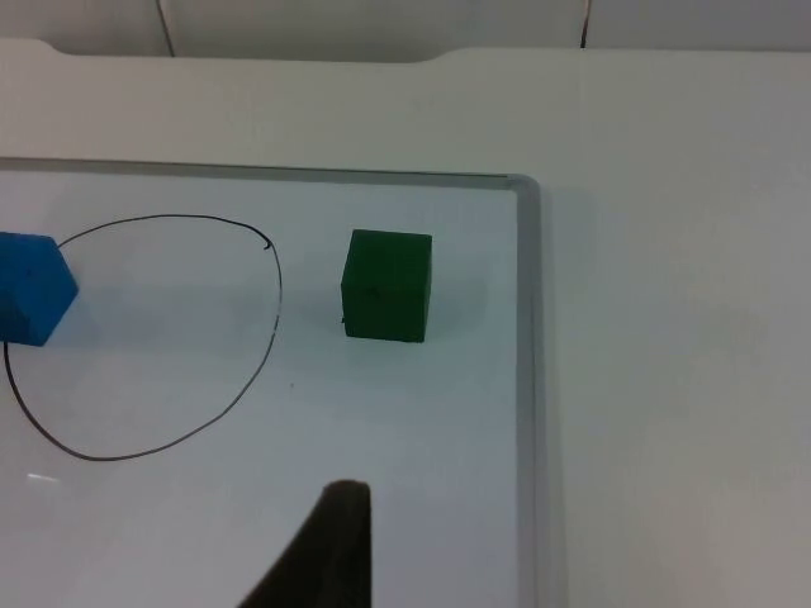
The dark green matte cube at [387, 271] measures 5.1 centimeters across.
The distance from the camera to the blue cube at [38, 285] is 46.8 centimeters.
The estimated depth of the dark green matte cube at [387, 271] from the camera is 45.4 centimeters.
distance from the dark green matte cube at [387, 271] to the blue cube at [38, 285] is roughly 21.0 centimeters
